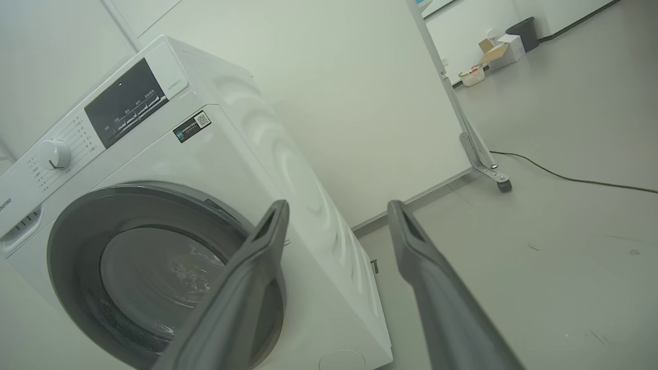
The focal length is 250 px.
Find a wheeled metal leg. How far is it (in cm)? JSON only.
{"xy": [501, 179], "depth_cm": 86.7}
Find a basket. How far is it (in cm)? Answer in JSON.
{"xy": [471, 77], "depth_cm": 229.2}
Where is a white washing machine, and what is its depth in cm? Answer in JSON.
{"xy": [140, 191], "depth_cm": 38.5}
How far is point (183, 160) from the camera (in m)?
0.40
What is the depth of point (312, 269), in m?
0.47
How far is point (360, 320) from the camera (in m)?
0.51
